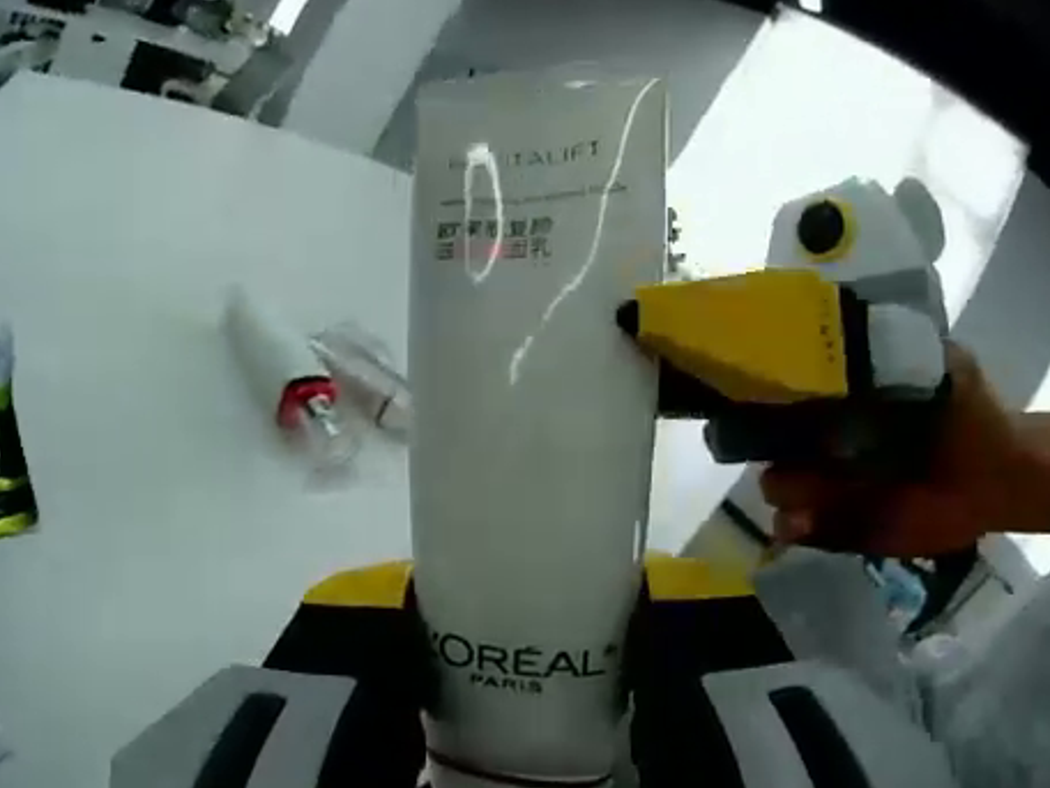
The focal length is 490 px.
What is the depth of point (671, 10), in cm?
253.2
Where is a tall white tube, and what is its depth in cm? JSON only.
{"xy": [537, 192], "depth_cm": 8.1}
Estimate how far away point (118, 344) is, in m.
0.24
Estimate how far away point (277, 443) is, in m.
0.27
